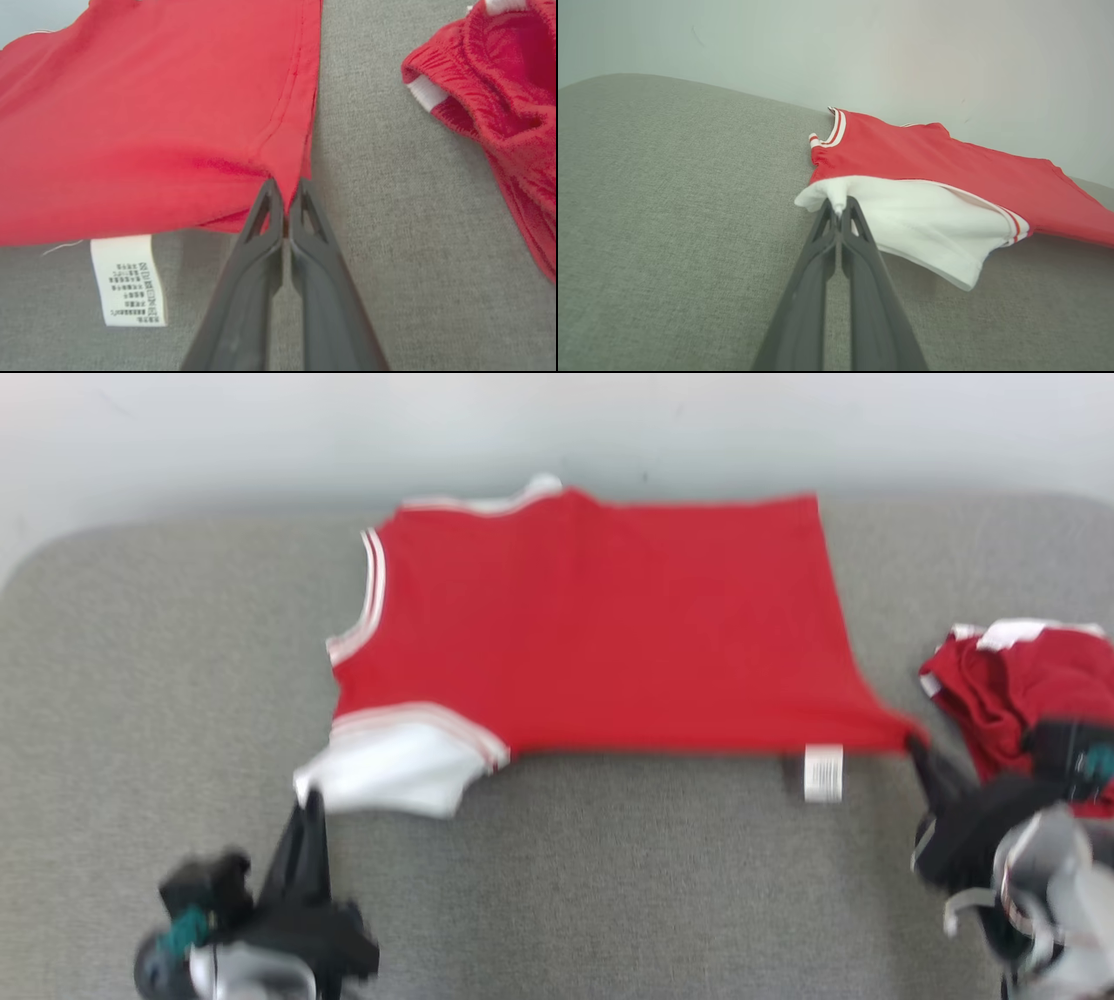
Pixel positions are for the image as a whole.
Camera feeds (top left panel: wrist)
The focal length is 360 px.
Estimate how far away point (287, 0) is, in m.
0.263
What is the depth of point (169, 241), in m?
0.178
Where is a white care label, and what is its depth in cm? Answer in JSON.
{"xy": [129, 280], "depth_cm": 11.6}
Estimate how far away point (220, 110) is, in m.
0.195
